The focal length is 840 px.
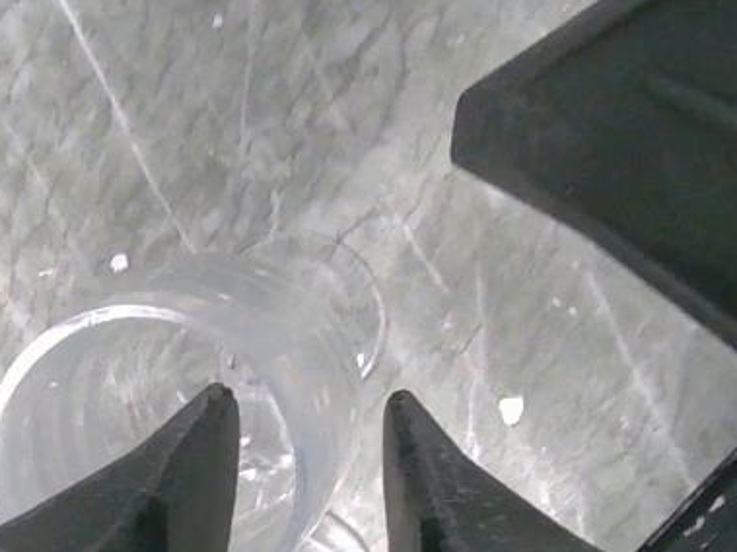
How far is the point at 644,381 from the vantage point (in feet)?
1.031

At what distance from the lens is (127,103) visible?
316 mm

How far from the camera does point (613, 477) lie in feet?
1.045

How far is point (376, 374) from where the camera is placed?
1.048 feet

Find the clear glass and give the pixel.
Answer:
(127, 399)

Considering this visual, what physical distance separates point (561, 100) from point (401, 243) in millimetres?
201

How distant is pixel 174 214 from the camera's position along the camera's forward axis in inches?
12.54

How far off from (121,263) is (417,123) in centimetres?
12.4

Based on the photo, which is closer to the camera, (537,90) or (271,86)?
(537,90)

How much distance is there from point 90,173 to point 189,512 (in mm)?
255

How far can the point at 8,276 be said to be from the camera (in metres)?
0.325

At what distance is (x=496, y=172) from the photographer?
12.7cm

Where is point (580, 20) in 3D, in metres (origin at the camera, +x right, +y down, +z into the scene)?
(0.027, -0.033, 0.109)

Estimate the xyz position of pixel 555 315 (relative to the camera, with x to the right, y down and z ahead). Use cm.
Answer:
(6.9, 1.5, 31.4)

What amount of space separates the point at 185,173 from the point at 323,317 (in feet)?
0.247

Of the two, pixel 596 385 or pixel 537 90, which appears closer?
pixel 537 90

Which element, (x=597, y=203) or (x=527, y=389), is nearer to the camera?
(x=597, y=203)

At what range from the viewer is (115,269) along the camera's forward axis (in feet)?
1.056
